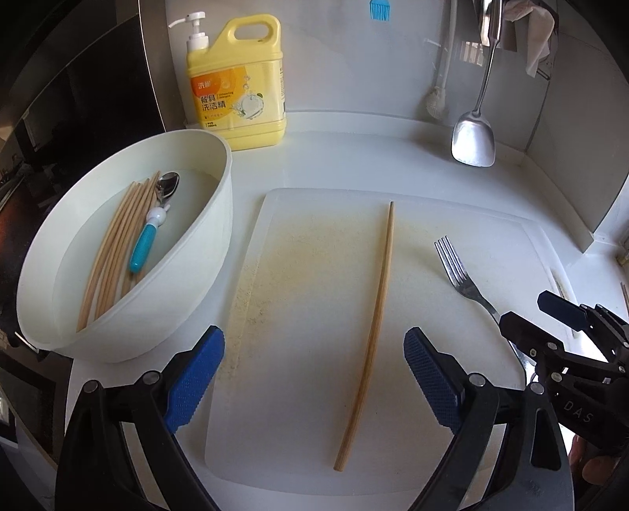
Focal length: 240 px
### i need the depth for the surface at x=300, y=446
11.6 cm

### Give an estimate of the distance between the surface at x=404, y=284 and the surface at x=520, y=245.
18.5 cm

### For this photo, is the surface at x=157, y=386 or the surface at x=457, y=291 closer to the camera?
The surface at x=157, y=386

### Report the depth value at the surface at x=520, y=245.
21.3 cm

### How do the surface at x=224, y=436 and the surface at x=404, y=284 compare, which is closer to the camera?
The surface at x=224, y=436

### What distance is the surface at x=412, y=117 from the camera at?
36.2 cm

